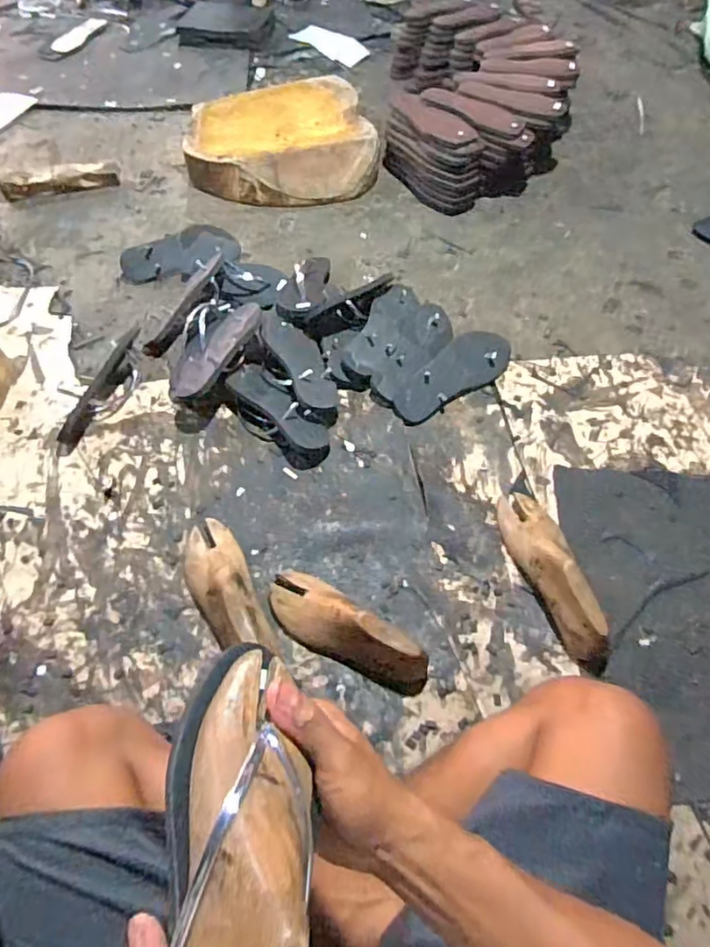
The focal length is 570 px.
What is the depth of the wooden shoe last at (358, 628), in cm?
75.3
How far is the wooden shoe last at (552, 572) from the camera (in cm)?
79.4
